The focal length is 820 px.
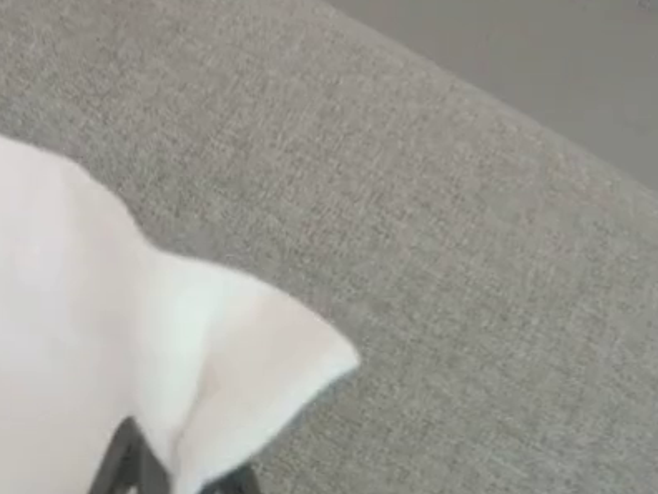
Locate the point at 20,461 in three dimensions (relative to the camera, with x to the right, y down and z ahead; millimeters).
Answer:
(-52, 37, 131)

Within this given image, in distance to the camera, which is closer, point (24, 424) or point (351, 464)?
point (24, 424)

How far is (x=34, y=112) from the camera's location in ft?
0.54

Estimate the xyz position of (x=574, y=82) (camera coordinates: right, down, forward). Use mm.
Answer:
(160, -108, 623)

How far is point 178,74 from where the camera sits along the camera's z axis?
0.586 ft

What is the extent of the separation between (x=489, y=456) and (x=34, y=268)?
0.308 ft

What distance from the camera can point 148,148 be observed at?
0.17 m

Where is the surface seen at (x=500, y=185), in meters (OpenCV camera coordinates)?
(0.036, -0.012, 0.194)

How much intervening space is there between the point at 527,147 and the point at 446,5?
1.456 feet

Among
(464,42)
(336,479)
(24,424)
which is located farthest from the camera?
(464,42)

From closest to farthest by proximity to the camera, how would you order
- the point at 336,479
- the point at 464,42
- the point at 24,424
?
1. the point at 24,424
2. the point at 336,479
3. the point at 464,42

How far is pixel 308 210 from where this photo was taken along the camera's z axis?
0.569 feet

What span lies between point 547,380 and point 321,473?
0.05m

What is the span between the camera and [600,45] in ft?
2.09

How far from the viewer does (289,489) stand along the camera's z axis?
0.15m

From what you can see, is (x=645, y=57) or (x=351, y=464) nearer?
(x=351, y=464)

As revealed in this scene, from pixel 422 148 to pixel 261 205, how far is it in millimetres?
41

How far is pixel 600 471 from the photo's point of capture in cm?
17.1

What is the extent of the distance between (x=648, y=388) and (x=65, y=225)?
0.400 ft

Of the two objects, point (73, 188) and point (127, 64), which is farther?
point (127, 64)

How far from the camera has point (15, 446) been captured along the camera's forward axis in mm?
132

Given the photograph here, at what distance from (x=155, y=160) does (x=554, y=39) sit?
0.51 metres

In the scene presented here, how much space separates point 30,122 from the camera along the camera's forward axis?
0.16 metres
